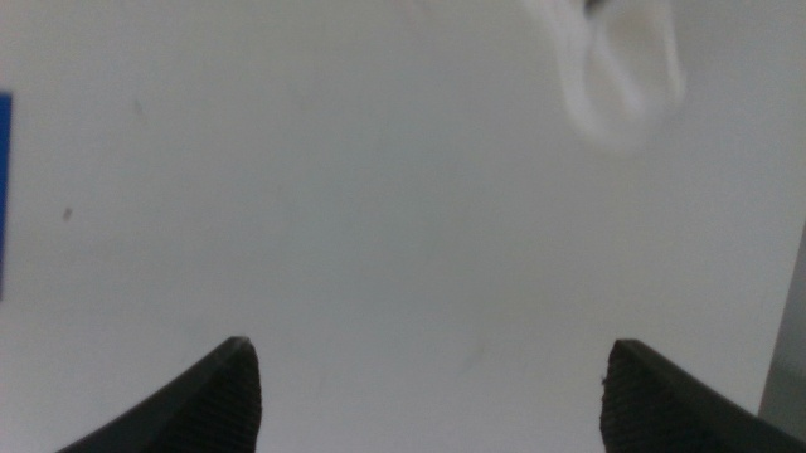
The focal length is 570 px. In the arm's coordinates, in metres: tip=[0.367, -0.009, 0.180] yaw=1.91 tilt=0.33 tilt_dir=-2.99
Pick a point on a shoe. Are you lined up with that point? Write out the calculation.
Shoe: pixel (620, 66)
Going straight down, the gripper lands at: (394, 283)
Gap right in the picture ≈ 0.109 m
Gap up in the picture ≈ 0.107 m
Picture right, in the arm's axes = (cos(yaw), sin(yaw)) = (cos(1.91), sin(1.91)) = (-0.333, 0.943)
Picture up, in the arm's axes = (-sin(yaw), cos(yaw)) = (-0.943, -0.333)
Move = gap right · picture right + gap up · picture up = 0.109 · (-0.333, 0.943) + 0.107 · (-0.943, -0.333) = (-0.137, 0.067) m
Target = tip + move = (0.367, -0.009) + (-0.137, 0.067) = (0.230, 0.058) m
Length of the move = √((-0.137)² + 0.067²) = 0.153 m
Lined up (within 0.02 m)? 0.153 ≥ 0.02, so no
